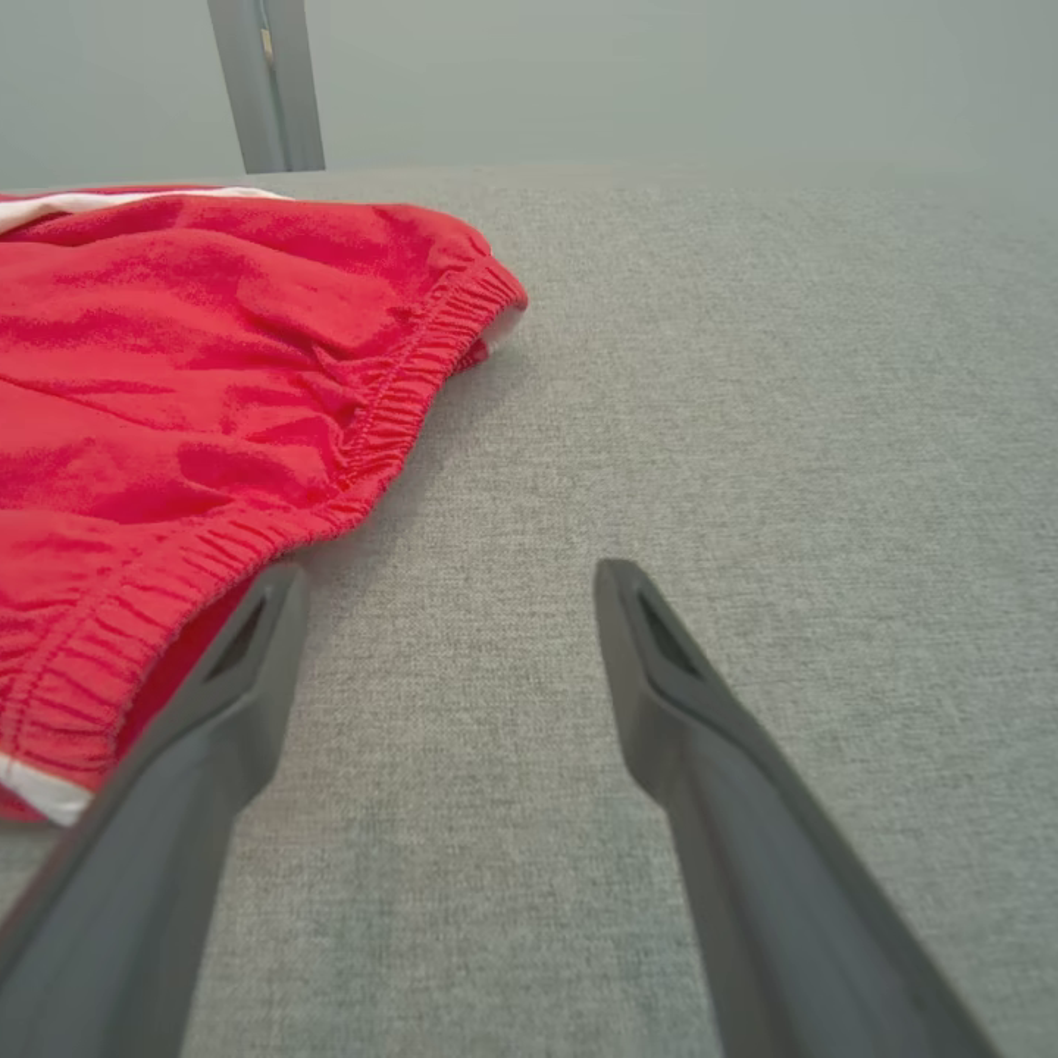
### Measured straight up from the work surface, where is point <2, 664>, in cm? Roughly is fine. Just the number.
3

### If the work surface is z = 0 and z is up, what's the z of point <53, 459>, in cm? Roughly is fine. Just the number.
3

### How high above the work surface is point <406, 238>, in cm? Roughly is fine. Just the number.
3

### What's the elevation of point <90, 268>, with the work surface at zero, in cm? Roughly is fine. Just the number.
3

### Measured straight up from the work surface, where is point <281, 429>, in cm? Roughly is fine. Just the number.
2

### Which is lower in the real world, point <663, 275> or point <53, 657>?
point <663, 275>

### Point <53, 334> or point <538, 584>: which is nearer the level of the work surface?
point <538, 584>

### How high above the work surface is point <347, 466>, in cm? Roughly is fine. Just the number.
2

